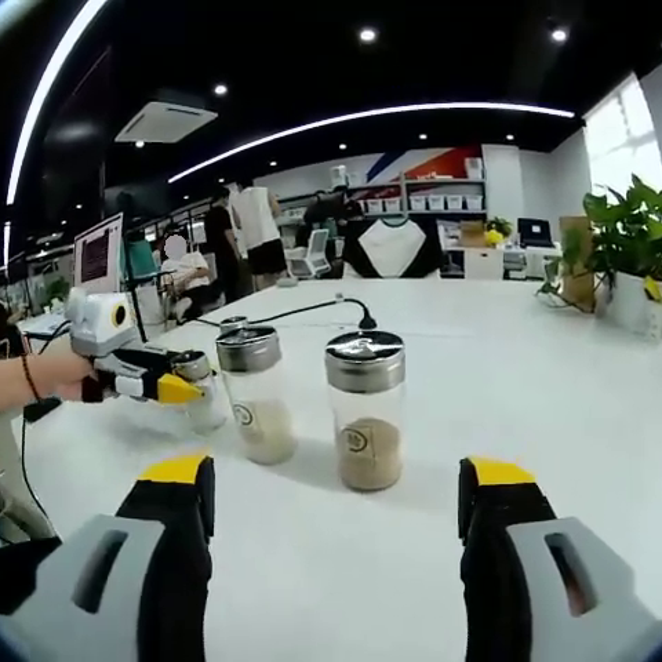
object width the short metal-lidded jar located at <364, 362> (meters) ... 0.046
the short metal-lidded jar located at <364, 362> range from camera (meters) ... 0.172
